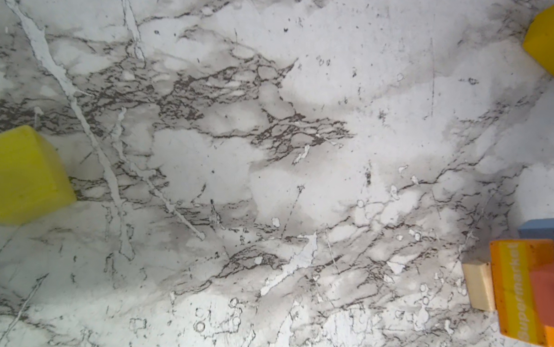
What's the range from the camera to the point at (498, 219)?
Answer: Approximately 24.3 cm.
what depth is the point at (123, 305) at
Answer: It's 14.7 cm away.
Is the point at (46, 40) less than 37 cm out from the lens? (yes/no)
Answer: Yes
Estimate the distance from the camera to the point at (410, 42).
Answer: Maybe 24.1 cm.
